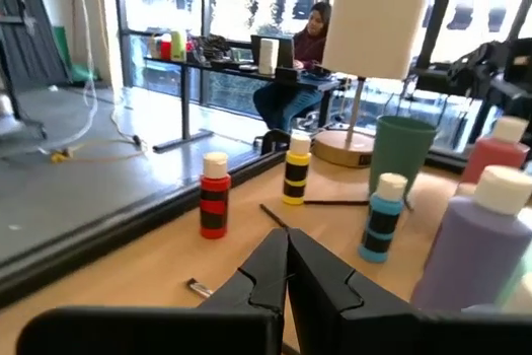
In this image, the farther of the white cap seen at (506, 186) and the yellow bottle seen at (298, 155) from the gripper's fingertips is the yellow bottle.
Moving the yellow bottle seen at (298, 155) over to the red paint bottle seen at (215, 178) requires a horizontal shift in the frame to the left.
Compared with the red paint bottle seen at (215, 178), the white cap seen at (506, 186) is, in distance from the camera, closer.
